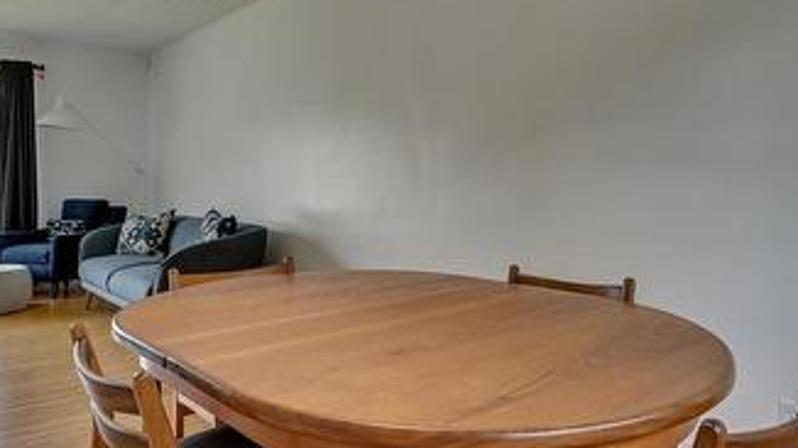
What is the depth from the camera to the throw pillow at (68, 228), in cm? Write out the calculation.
Edge pixels: (45, 227), (86, 228)
True span across the line of sight ≈ 36.9 cm
Span in the image = √((86 − 45)² + (228 − 227)²) = 41 px
Focal length ≈ 610 px
Depth = focal length × true span ÷ span in the image = 610 × 36.9 ÷ 41 = 549.0 cm
